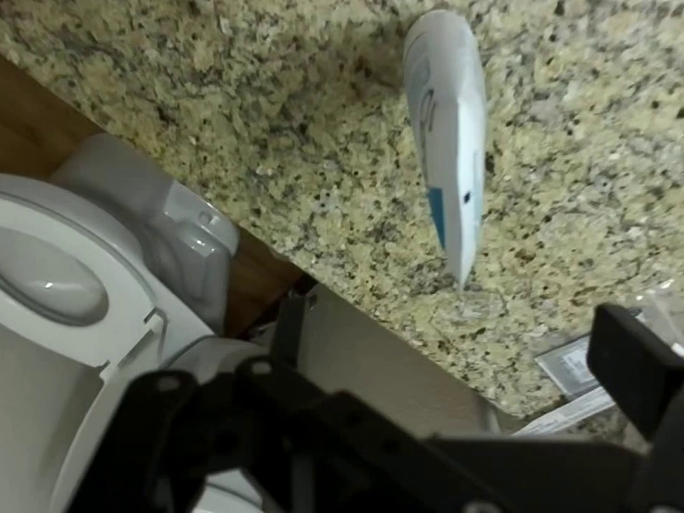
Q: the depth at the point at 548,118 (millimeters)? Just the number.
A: 311
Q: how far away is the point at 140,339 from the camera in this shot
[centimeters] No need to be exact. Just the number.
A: 120
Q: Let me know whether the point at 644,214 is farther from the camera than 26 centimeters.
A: Yes
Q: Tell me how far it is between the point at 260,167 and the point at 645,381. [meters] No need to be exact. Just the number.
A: 0.28
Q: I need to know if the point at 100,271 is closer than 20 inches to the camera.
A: No
